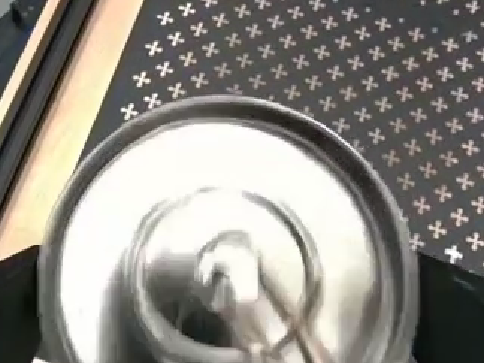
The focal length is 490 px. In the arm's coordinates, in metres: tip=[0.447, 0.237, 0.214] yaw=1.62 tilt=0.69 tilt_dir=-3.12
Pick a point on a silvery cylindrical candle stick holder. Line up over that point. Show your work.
Silvery cylindrical candle stick holder: pixel (224, 262)
Going straight down, the gripper lands at: (219, 268)
Error right in the image ≈ 0.000 m
Error up in the image ≈ -0.001 m
Image right, in the arm's axes = (cos(yaw), sin(yaw)) = (cos(1.62), sin(1.62)) = (-0.049, 0.999)
Image up, in the arm's axes = (-sin(yaw), cos(yaw)) = (-0.999, -0.049)
Move = error right × image right + error up × image up = 0.000 × (-0.049, 0.999) + (-0.001) × (-0.999, -0.049) = (0.001, 0.000) m
Target = tip + move = (0.447, 0.237) + (0.001, 0.000) = (0.448, 0.237) m
Length of the move = √(0.001² + 0.000²) = 0.001 m
Already lined up (within 0.02 m)? 0.001 < 0.02, so yes
